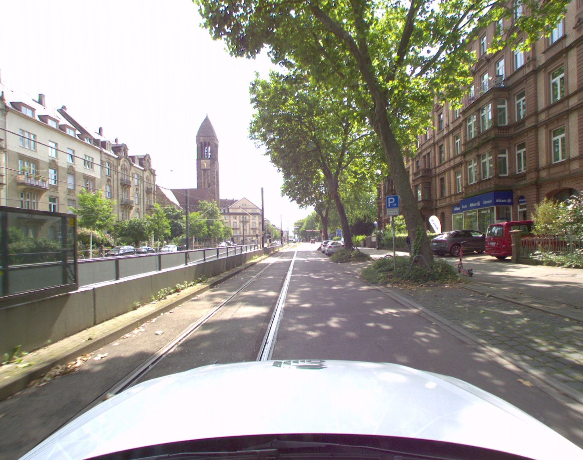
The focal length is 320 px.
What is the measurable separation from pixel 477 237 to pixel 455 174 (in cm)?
1393

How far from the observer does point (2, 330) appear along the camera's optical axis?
3804 millimetres

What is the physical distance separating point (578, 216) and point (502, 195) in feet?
35.0

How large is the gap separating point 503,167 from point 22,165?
48154mm

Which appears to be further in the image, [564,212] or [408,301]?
[564,212]

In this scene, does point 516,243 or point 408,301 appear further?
point 516,243

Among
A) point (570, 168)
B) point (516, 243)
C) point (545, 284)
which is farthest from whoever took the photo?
point (570, 168)

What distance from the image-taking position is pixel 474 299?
24.4ft

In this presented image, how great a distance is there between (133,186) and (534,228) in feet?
203

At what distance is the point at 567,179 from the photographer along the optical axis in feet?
62.9

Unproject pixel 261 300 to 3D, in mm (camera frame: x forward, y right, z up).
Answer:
(8203, -750, -1790)

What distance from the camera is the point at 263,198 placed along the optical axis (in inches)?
1324

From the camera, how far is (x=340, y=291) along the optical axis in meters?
9.61

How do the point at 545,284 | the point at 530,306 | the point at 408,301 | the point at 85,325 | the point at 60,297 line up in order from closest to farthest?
1. the point at 60,297
2. the point at 85,325
3. the point at 530,306
4. the point at 408,301
5. the point at 545,284

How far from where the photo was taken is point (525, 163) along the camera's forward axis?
899 inches

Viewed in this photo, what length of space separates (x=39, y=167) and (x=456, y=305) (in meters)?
46.8

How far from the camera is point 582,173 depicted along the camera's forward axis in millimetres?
18084

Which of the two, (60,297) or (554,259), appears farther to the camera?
(554,259)

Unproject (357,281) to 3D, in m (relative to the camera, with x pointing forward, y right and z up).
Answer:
(12.07, 2.52, -1.92)

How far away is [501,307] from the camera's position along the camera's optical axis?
21.4 ft

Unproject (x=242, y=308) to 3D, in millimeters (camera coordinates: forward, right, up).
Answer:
(7319, -1117, -1768)

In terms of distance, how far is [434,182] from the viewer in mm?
37401

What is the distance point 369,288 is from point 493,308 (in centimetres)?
392
